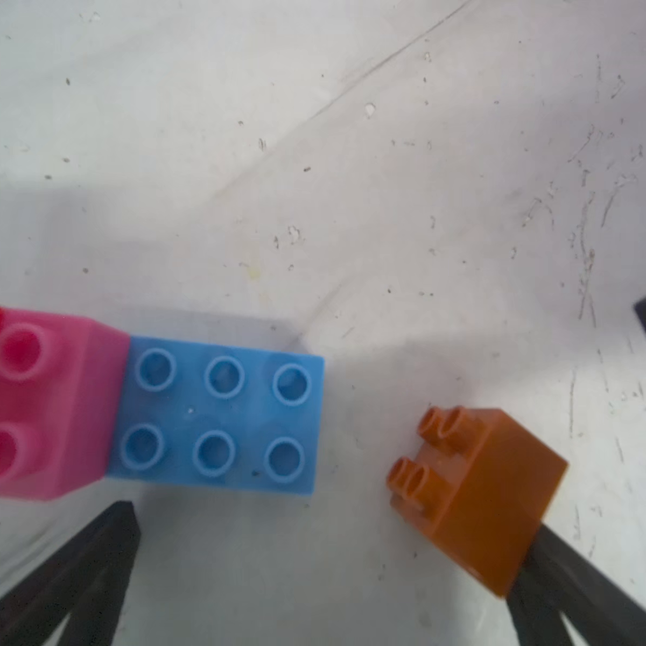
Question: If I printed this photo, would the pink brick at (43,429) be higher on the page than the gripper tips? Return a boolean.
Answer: True.

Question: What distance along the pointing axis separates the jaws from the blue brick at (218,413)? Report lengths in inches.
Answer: 0.2 inches.

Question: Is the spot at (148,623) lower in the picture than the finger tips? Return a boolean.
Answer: True.

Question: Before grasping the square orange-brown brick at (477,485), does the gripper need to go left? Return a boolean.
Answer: False

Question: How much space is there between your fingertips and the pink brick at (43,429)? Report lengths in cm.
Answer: 6.6 centimeters.

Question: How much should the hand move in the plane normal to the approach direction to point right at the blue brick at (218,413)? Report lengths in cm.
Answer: 2.4 centimeters to the left / 3.0 centimeters up.

